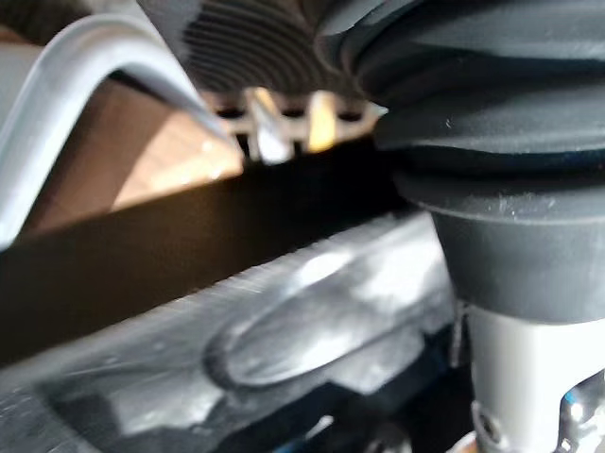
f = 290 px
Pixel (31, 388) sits 7.1 centimetres from the camera.
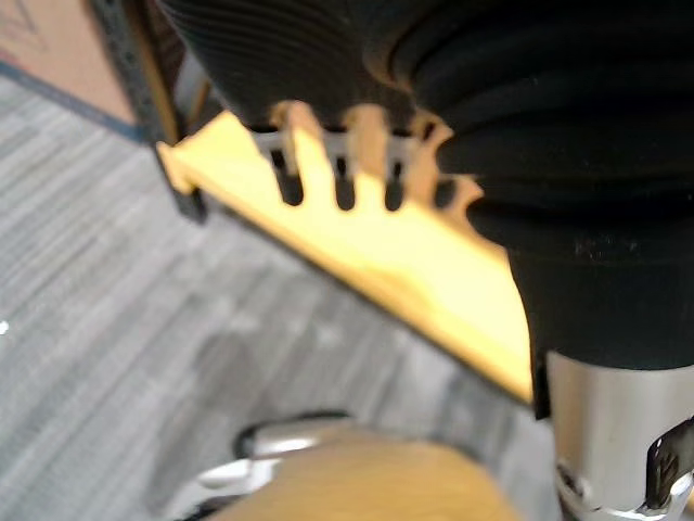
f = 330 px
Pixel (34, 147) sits 58.4 centimetres from the camera.
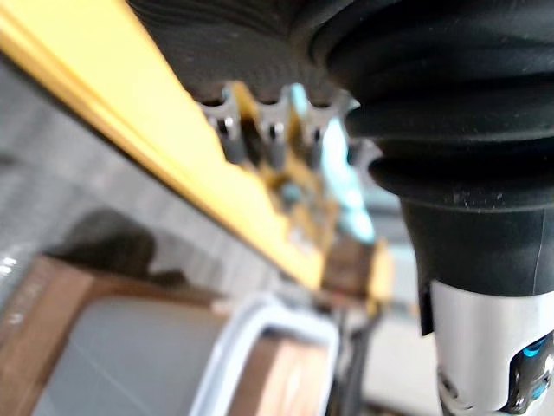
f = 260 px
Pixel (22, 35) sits 29.8 centimetres from the camera.
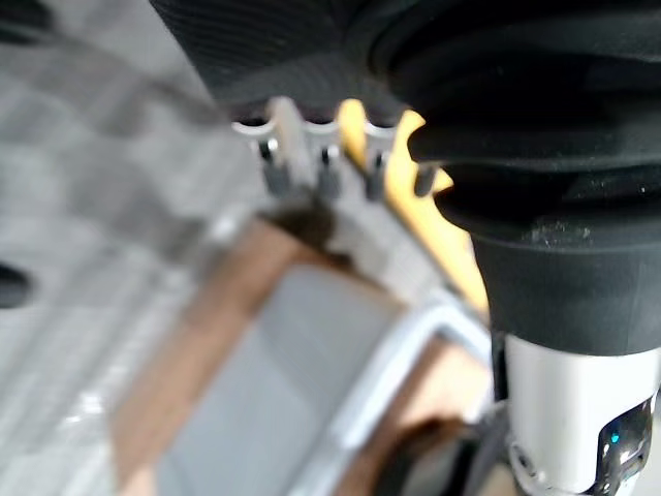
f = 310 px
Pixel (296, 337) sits 46.5 centimetres from the camera.
